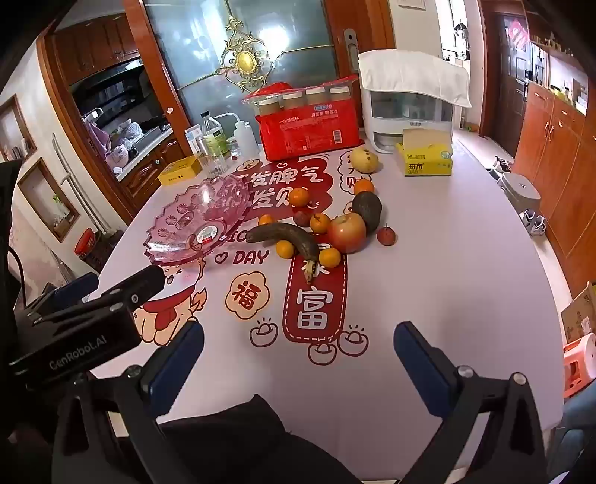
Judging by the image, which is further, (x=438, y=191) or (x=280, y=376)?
(x=438, y=191)

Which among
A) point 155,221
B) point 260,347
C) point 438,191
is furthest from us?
point 155,221

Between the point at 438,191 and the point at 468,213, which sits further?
the point at 438,191

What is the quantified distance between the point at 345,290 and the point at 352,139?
478 millimetres

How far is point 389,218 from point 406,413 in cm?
34.0

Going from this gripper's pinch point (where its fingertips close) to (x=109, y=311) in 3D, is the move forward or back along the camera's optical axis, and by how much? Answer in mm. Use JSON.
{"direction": "back", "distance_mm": 59}

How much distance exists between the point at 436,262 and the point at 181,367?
1.243 feet

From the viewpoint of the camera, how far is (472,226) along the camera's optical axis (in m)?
0.358

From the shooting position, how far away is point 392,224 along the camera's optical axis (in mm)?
404

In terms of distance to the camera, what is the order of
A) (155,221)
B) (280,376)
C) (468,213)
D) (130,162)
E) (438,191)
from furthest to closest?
(130,162) → (155,221) → (438,191) → (468,213) → (280,376)

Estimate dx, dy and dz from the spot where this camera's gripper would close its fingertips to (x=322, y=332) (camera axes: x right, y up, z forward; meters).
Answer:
(0.031, -0.071, 0.180)

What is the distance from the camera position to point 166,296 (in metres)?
0.407

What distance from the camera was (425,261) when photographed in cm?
34.0

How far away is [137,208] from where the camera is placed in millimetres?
1268

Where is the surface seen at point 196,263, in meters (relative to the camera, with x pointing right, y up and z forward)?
(-0.217, -0.014, 0.446)

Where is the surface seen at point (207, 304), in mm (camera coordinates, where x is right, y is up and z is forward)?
(-162, -85, 376)

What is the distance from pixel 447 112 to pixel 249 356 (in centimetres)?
71.1

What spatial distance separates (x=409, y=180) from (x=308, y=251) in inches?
12.52

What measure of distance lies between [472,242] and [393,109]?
37.6cm

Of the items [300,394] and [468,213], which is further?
[468,213]

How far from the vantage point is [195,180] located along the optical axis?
0.700m

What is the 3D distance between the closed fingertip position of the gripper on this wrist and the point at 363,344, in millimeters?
196

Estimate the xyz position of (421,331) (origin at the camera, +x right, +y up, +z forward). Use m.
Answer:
(0.172, -0.105, 0.275)

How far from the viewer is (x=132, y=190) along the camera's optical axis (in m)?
1.261

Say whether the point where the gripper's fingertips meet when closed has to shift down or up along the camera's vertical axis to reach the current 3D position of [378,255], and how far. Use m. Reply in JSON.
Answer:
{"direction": "up", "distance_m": 0.039}

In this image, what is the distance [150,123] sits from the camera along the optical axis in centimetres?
155.3

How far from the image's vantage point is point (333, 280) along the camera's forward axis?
35.7cm
